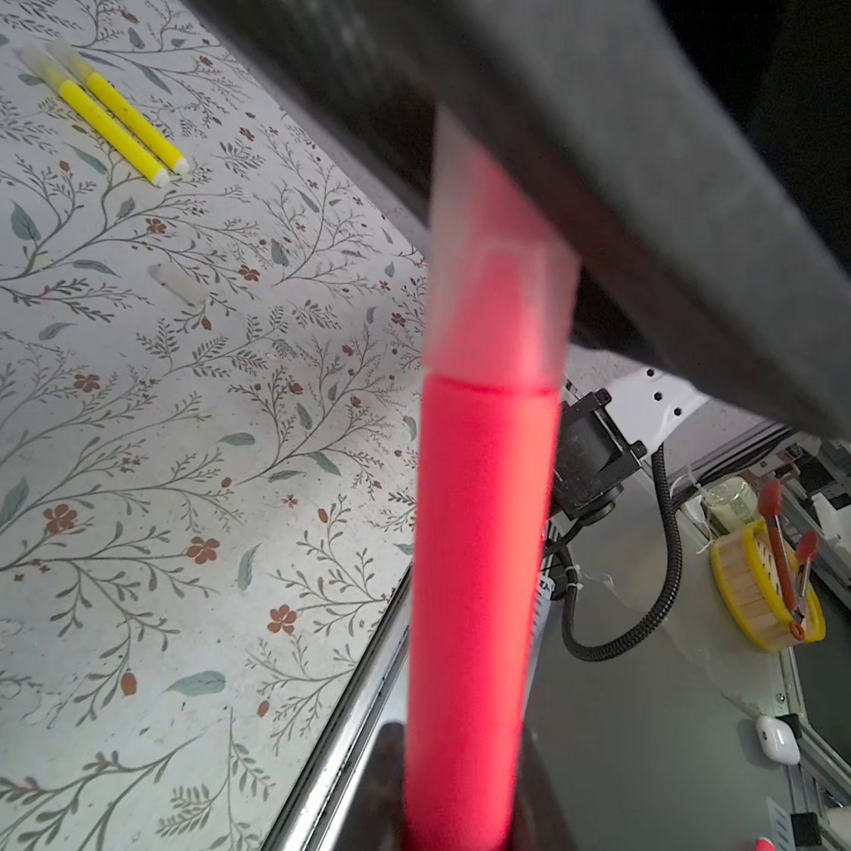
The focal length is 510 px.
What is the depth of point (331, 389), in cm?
45.3
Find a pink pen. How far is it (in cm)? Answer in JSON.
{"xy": [503, 265], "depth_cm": 5.0}
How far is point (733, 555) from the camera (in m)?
0.724
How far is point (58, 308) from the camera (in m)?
0.337
